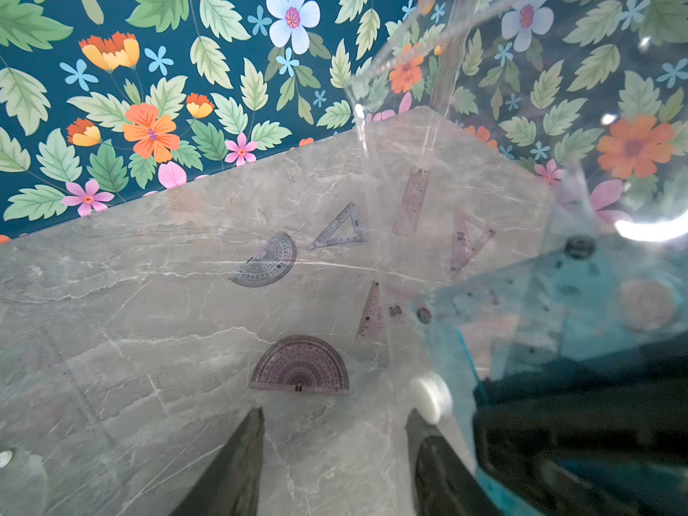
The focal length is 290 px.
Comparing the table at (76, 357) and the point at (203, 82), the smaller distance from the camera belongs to the table at (76, 357).
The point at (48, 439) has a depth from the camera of 25.7 cm.
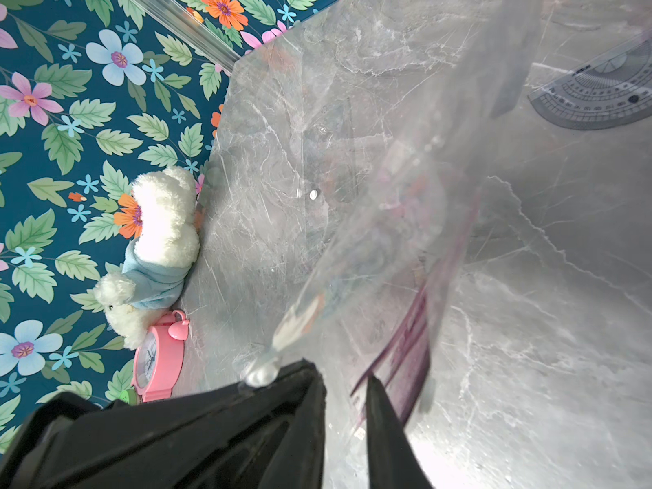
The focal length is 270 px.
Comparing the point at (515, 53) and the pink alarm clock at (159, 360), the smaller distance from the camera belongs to the point at (515, 53).
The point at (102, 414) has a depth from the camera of 9.8 cm.
